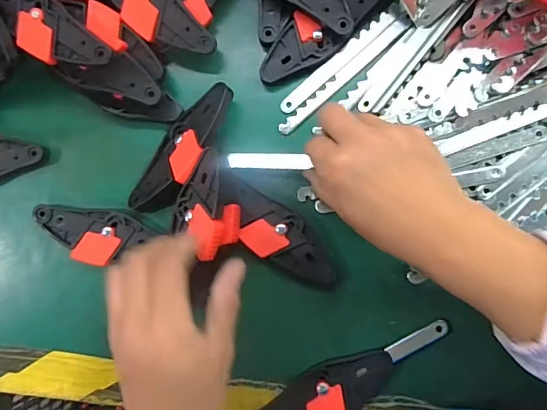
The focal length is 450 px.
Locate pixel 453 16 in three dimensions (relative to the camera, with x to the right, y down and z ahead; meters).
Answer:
(0.141, -0.148, 0.357)

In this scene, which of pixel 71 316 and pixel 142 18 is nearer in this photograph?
pixel 142 18

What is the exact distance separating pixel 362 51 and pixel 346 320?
22.7 cm

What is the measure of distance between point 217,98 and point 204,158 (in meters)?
0.052

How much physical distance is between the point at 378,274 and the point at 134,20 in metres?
0.291

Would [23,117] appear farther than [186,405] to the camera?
Yes

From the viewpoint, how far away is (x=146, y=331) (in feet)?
0.906

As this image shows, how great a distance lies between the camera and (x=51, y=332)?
1.339 ft

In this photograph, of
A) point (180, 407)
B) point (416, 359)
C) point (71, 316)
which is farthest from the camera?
point (71, 316)

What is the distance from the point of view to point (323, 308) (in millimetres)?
374

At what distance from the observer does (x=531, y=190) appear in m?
0.361

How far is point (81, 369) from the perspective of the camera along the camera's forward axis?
38.9 centimetres

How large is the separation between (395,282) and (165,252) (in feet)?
0.619

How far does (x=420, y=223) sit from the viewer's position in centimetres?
27.3

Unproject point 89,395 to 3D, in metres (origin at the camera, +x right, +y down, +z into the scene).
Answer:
(-0.159, 0.165, 0.385)

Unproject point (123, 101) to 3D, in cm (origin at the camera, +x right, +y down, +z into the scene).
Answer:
(-13.0, -9.0, 38.6)

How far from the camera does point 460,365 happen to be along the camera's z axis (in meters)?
0.360

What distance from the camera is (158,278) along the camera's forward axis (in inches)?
11.40

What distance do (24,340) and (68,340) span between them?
0.136 ft

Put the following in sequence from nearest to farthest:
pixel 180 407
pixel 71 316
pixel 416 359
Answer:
1. pixel 180 407
2. pixel 416 359
3. pixel 71 316

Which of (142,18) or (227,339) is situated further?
(142,18)

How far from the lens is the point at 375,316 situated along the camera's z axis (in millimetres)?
370

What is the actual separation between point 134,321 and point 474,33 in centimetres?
32.8
